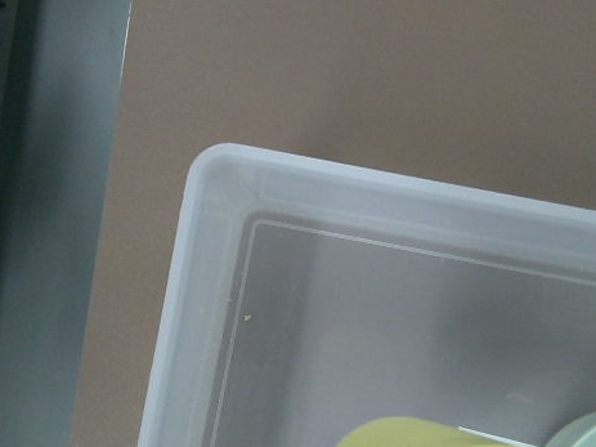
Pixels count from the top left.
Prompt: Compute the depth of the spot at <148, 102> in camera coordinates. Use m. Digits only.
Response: 0.322

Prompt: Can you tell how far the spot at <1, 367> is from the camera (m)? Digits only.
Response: 1.043

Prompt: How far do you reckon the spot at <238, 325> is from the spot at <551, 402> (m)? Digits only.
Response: 0.164

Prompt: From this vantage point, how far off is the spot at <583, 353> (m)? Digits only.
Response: 0.306

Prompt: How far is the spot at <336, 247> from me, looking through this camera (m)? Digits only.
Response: 0.312

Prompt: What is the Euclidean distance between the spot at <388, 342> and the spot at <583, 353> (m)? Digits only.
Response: 0.099

